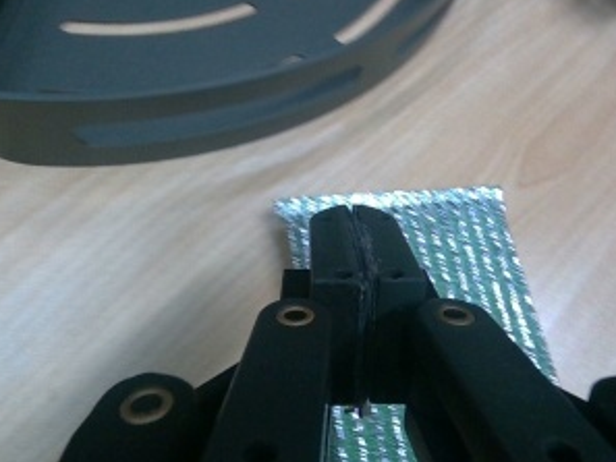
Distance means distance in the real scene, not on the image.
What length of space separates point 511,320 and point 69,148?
0.576ft

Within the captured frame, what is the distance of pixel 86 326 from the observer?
0.496 ft

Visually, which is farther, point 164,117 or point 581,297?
point 581,297

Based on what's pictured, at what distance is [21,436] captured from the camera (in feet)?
0.445

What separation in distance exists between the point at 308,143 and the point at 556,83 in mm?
142

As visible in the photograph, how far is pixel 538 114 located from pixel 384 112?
0.081m

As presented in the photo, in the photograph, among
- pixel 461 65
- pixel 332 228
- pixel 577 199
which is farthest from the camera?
pixel 461 65

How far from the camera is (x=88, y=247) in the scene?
0.161 meters

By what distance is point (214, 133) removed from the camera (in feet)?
0.581

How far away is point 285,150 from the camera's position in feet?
0.626

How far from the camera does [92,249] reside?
16.1 cm

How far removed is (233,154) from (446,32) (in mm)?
137

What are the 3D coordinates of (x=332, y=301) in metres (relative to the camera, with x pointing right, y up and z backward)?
(0.005, -0.013, -0.081)

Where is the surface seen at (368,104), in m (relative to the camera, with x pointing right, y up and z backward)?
(0.028, 0.059, -0.208)

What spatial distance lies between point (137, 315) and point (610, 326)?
0.185 m

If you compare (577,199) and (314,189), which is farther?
(577,199)

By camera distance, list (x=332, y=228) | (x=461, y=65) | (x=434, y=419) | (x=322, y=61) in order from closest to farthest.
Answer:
(x=434, y=419) → (x=332, y=228) → (x=322, y=61) → (x=461, y=65)

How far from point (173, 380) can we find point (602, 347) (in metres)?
0.180

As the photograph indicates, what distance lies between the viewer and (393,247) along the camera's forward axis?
0.092 metres

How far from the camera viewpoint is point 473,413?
5.5cm

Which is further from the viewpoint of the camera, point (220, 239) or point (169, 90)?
point (220, 239)

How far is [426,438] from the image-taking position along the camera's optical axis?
0.073 metres

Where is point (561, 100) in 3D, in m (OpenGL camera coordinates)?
(0.130, 0.067, -0.229)
